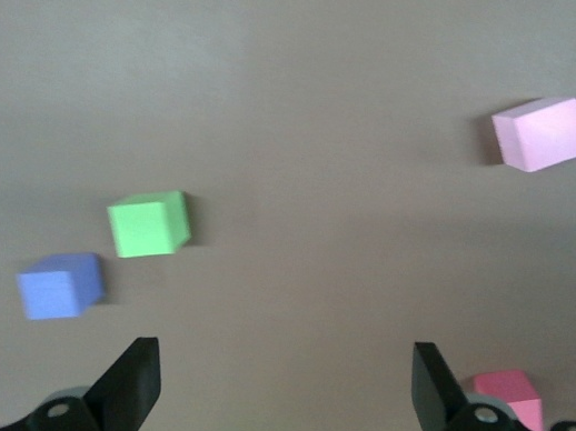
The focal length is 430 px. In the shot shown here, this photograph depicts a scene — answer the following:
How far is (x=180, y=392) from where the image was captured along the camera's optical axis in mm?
616

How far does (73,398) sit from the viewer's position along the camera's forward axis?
0.12 m

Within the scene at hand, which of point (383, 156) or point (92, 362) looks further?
point (92, 362)

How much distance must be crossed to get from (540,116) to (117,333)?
0.58 meters

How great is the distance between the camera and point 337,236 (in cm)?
53.1

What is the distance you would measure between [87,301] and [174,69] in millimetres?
302

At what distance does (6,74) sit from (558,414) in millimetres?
827

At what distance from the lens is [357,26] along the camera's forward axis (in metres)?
0.46

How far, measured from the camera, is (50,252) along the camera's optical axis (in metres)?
0.57

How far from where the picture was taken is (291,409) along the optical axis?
608 millimetres

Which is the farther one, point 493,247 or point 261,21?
point 493,247

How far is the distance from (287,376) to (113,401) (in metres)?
0.50

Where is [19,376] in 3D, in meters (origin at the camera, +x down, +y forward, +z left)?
(0.224, 0.630, 0.375)

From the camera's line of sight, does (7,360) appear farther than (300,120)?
Yes

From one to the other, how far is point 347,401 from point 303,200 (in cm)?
29.2

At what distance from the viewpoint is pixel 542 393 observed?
1.864 ft

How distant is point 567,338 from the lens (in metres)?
0.54

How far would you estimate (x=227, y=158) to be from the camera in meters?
0.52

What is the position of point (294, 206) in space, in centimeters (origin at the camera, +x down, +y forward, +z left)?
(-1.2, 52.6, -0.8)

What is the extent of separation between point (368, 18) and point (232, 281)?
1.164 feet

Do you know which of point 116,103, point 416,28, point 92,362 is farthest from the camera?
point 92,362

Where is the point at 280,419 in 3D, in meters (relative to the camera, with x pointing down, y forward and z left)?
(0.286, 0.614, 0.009)

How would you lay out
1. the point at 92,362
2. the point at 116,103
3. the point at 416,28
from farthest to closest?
the point at 92,362 > the point at 116,103 > the point at 416,28
